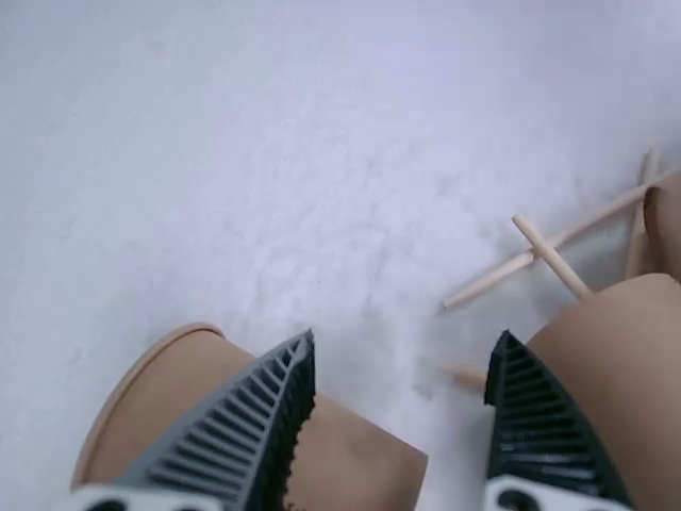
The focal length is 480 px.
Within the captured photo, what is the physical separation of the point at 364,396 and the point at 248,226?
8.6cm

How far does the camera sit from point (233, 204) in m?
0.213

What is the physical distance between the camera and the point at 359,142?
0.706ft

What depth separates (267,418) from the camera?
0.325 feet

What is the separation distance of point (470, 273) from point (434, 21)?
12.8 centimetres

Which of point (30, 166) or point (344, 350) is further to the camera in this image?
point (30, 166)

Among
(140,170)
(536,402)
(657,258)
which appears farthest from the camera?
(140,170)

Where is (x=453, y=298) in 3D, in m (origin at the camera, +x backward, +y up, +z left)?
(-0.182, -0.018, -0.046)

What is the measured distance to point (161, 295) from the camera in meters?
0.202

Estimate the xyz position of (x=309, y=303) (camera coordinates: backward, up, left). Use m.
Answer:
(-0.190, -0.021, 0.008)

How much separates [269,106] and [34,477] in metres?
0.181

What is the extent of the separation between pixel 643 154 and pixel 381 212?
4.16 inches

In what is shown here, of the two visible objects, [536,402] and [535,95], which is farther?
[535,95]

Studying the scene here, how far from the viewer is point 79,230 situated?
0.725 ft

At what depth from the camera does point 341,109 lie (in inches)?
8.80

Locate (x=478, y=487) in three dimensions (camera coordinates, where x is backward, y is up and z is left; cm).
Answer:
(-15.9, -7.7, -4.8)

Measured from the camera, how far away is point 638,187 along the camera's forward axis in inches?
7.36

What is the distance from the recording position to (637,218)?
0.594 feet

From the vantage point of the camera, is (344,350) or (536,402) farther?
(344,350)

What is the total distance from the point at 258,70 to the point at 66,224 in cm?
11.6

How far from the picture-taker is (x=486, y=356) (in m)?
0.173

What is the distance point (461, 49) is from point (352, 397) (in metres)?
0.163

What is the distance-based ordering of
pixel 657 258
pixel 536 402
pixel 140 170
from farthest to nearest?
pixel 140 170
pixel 657 258
pixel 536 402
